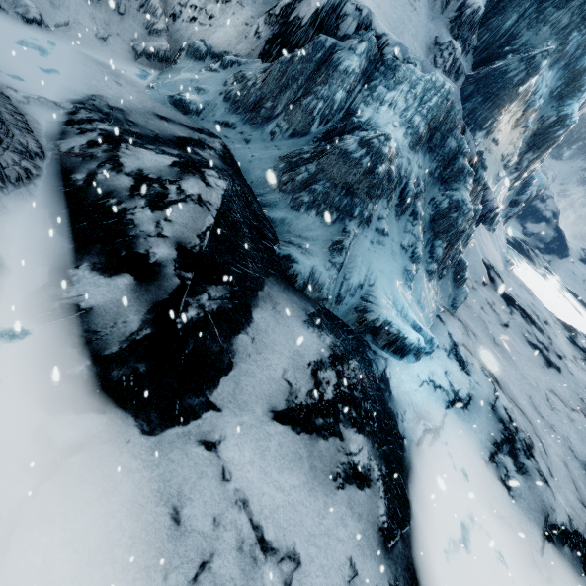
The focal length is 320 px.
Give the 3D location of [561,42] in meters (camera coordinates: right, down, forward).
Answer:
(16.89, -15.70, 18.95)

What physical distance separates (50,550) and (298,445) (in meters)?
3.12

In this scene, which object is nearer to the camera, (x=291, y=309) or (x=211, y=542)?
(x=211, y=542)

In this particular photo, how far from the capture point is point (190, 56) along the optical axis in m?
10.5

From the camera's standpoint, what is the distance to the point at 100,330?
462 centimetres

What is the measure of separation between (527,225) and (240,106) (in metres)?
53.0

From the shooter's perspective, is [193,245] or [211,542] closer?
[211,542]

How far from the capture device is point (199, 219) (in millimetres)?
5861

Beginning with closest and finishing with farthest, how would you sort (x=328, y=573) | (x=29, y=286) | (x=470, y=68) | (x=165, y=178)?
(x=328, y=573)
(x=29, y=286)
(x=165, y=178)
(x=470, y=68)

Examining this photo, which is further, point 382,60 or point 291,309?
point 382,60

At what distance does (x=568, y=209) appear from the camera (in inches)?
2926

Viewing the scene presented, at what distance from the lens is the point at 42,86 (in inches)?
283

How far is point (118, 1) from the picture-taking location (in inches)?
374

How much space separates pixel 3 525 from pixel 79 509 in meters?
0.65

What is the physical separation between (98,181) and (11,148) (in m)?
1.35

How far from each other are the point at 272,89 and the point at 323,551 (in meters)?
11.4

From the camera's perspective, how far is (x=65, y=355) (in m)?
4.41

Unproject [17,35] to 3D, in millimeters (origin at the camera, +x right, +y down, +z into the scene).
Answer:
(-6804, -6385, 7794)

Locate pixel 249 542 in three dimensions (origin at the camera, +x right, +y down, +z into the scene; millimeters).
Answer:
(-540, 3127, 4094)

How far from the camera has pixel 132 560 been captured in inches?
144

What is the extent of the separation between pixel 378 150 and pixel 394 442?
7142 millimetres

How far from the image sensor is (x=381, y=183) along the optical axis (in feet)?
29.6

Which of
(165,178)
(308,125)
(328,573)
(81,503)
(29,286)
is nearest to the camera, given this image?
(81,503)
